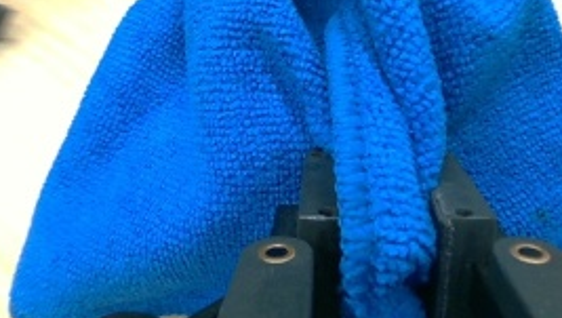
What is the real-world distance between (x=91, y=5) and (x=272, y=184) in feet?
0.85

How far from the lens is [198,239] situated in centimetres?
10.5

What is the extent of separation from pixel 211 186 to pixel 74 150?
0.05 meters

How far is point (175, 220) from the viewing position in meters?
0.11

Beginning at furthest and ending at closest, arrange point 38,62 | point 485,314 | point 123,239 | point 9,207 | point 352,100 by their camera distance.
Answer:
point 38,62 → point 9,207 → point 123,239 → point 352,100 → point 485,314

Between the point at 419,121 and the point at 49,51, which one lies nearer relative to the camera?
the point at 419,121

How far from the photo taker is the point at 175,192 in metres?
0.11

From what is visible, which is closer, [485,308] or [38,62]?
[485,308]

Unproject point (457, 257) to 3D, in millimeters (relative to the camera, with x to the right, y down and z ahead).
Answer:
(29, 16, 72)

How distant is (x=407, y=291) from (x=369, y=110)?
3.4 centimetres

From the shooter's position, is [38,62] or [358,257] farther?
[38,62]

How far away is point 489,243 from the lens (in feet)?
0.23

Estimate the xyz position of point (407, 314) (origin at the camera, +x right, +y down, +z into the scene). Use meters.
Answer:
(0.022, 0.028, 0.079)

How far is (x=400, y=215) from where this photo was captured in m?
0.08

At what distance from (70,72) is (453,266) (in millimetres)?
249

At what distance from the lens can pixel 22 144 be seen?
0.765 ft

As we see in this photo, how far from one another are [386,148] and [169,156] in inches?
2.39

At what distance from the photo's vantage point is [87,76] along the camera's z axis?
261 mm

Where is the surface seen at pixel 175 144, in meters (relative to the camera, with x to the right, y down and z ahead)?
(-0.027, -0.004, 0.122)

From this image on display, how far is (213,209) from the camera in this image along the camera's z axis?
104 mm

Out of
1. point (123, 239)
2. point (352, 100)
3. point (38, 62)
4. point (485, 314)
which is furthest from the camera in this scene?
point (38, 62)

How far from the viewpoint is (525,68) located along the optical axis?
0.10 m

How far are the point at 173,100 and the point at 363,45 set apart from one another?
0.06m
